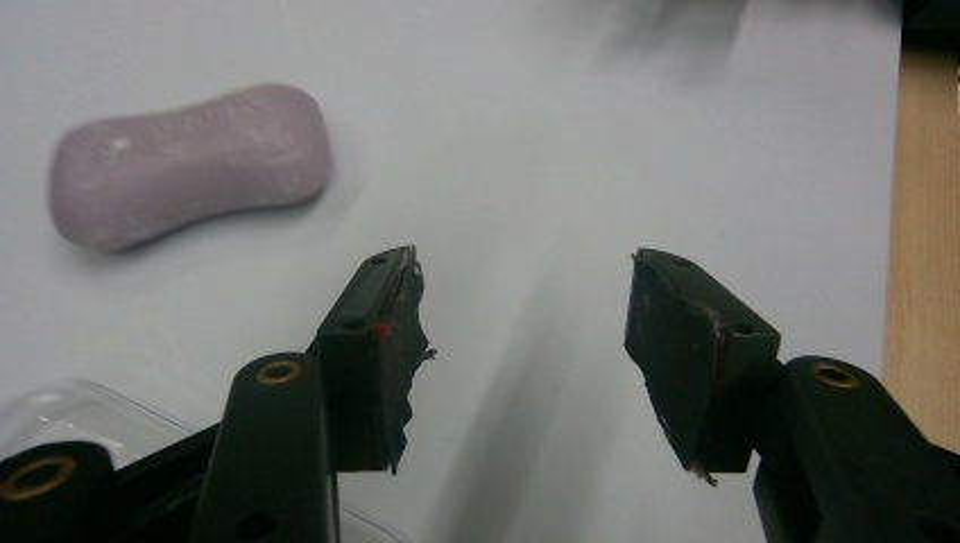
Q1. depth of the soap bar
A1. 16.3 centimeters

Q2. Grasp planning: width of the soap bar?
A2. 3.9 centimeters

